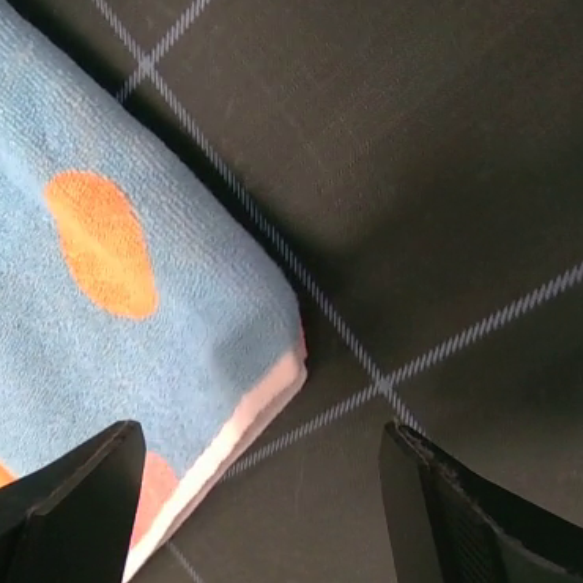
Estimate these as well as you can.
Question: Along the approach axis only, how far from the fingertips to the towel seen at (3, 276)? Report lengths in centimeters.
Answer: Approximately 7.0 centimeters.

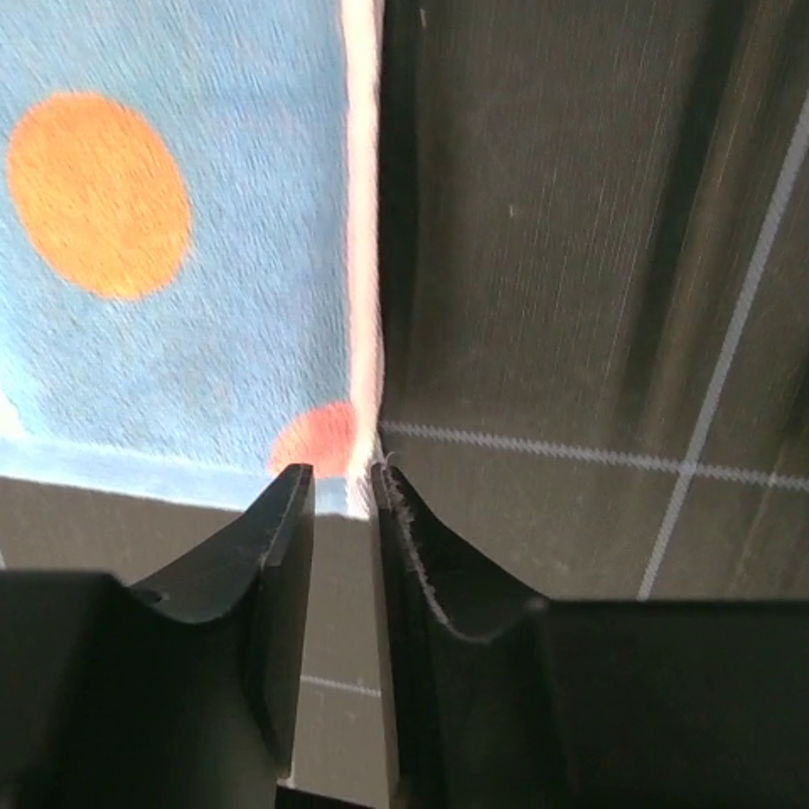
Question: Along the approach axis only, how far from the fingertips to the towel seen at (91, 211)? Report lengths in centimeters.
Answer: Approximately 5.2 centimeters.

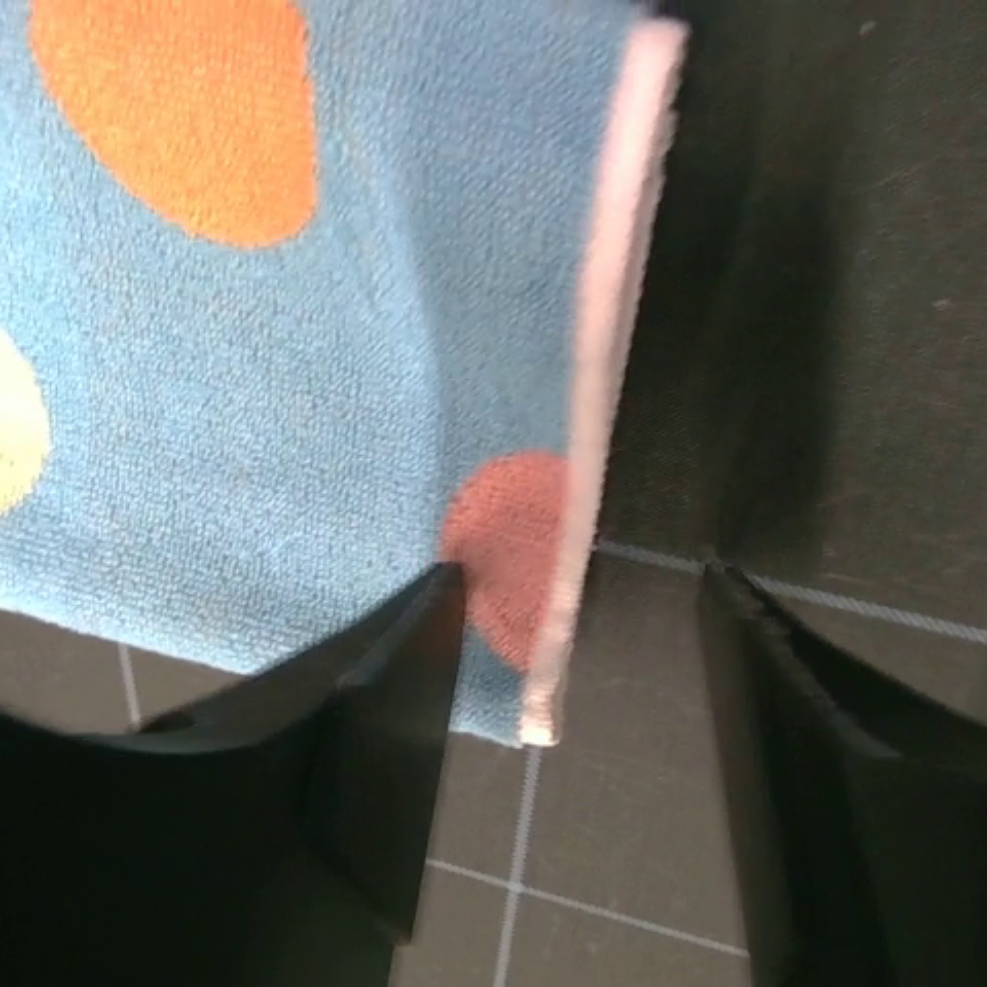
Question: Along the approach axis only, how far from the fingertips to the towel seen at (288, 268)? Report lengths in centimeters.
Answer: Approximately 2.7 centimeters.

